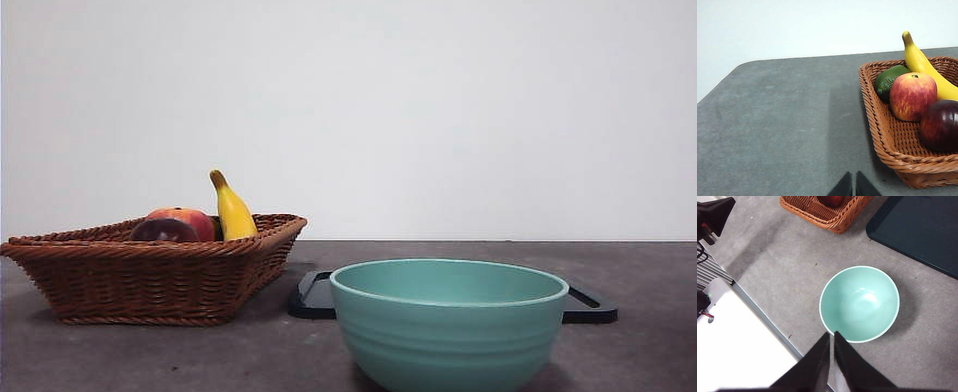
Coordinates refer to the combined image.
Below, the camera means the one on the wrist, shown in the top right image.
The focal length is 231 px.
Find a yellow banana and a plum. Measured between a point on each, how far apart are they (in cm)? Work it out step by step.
Yellow banana: at (944, 86), depth ≈ 36.2 cm
Plum: at (947, 124), depth ≈ 26.6 cm
Difference across the image ≈ 6.7 cm
Depth difference = 36.2 - 26.6 = 9.6 cm
Total distance = sqrt(difference across the image^2 + depth difference^2) = sqrt(6.7^2 + 9.6^2) = 11.7 cm
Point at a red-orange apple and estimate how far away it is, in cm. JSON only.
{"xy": [913, 96], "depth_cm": 32.3}
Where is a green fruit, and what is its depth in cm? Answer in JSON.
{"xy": [889, 79], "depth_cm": 38.8}
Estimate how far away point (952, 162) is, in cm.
20.9
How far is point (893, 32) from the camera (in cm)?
68.6
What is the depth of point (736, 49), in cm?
67.3
